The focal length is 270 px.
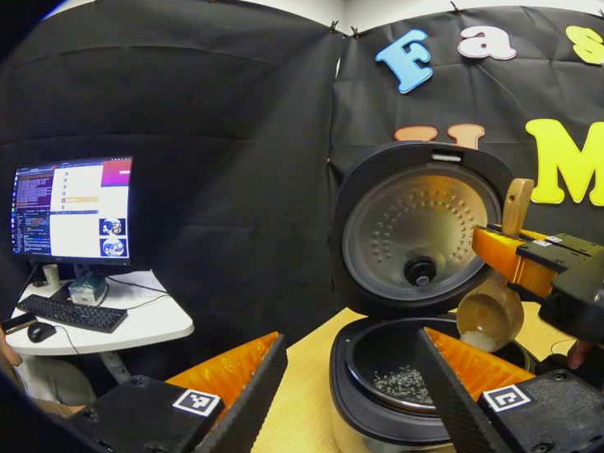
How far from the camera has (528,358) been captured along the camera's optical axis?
147 mm

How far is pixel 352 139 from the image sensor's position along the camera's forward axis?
93.7 cm

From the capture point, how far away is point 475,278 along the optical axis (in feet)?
0.899

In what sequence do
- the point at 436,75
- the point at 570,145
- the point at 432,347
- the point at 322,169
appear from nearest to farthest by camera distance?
the point at 432,347 → the point at 570,145 → the point at 436,75 → the point at 322,169

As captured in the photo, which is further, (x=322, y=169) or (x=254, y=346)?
(x=322, y=169)

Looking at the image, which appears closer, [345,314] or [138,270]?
[345,314]

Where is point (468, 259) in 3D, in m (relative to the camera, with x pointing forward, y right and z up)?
(0.272, 0.201, -0.047)

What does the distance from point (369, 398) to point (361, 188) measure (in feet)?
0.685

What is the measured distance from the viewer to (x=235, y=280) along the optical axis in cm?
90.7

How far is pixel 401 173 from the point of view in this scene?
222mm

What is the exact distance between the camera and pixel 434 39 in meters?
0.666

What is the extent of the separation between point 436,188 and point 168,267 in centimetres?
84.6

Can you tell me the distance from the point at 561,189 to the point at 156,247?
1.238m

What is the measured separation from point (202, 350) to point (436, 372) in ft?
3.340

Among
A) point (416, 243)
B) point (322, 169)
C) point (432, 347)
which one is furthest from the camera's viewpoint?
point (322, 169)

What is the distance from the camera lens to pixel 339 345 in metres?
0.254

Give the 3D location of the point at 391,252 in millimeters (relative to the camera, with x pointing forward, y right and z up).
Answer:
(281, 100, -34)

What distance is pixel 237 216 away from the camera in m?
0.886

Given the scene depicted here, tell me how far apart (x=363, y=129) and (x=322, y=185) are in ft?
0.966

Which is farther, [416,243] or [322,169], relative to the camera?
[322,169]

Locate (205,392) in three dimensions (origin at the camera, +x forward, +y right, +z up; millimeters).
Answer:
(81, -43, -74)

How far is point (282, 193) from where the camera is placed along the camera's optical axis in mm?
946

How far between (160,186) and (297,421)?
0.792 m
